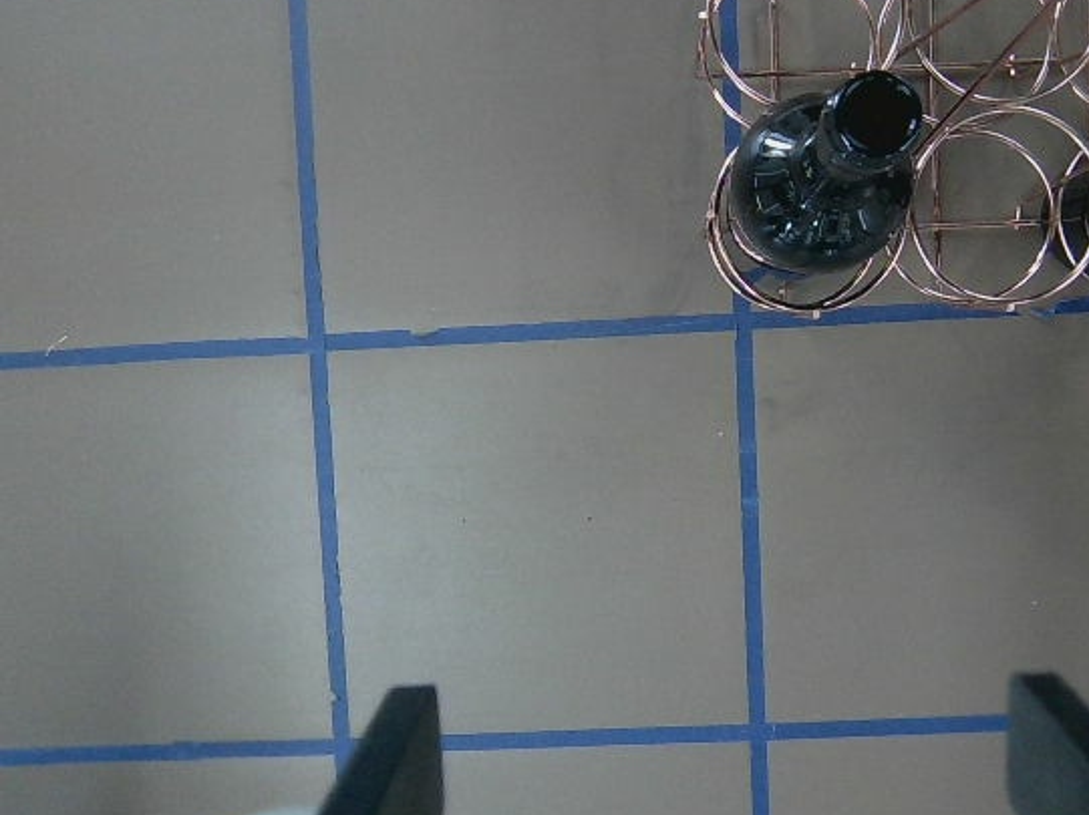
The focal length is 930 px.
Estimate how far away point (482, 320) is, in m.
0.53
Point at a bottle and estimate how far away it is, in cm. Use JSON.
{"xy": [820, 196], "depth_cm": 33.7}
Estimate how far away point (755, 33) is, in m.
0.52
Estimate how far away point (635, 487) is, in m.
0.53
